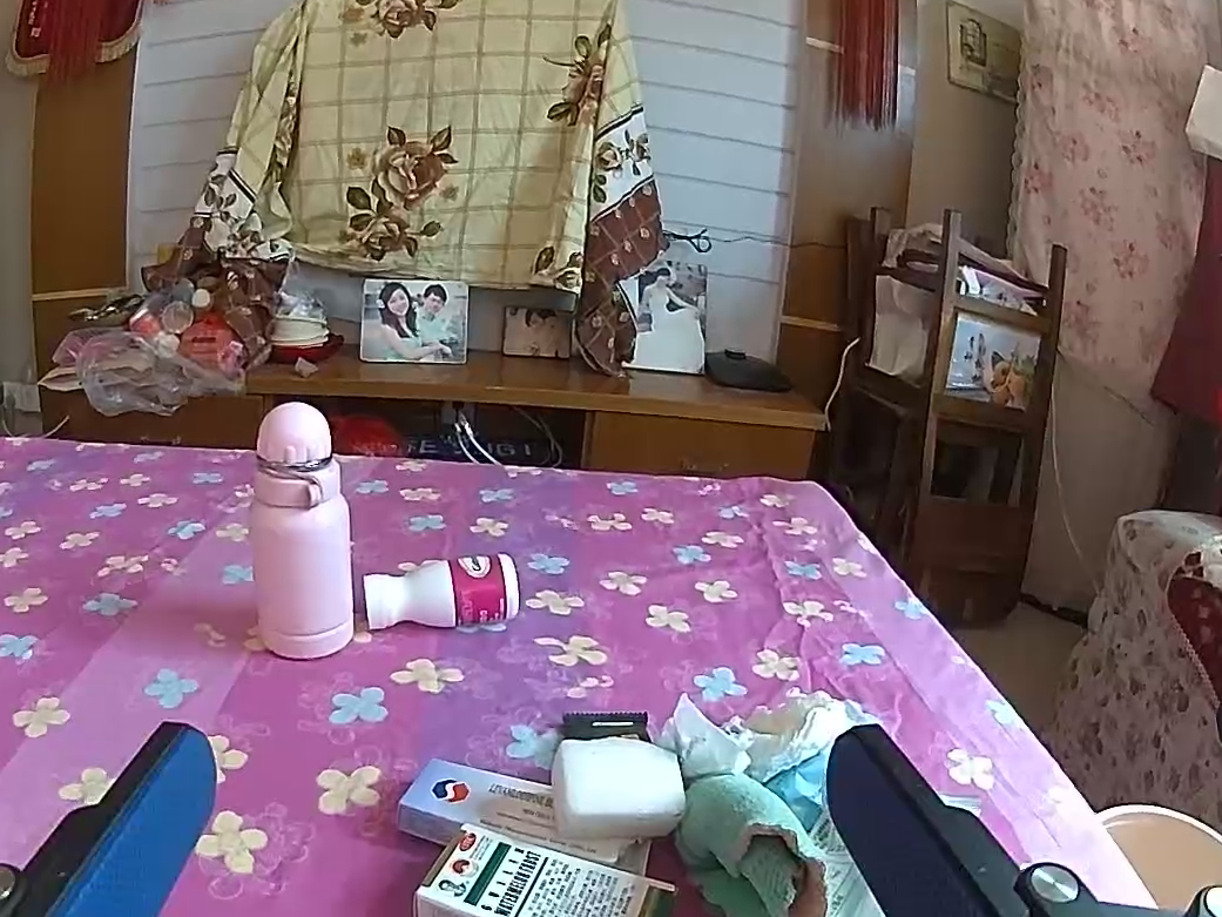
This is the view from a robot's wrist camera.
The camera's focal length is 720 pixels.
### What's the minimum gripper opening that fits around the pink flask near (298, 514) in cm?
6.4 cm.

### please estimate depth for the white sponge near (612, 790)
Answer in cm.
30.9 cm.

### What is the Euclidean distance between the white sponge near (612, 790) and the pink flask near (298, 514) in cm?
25.3 cm.

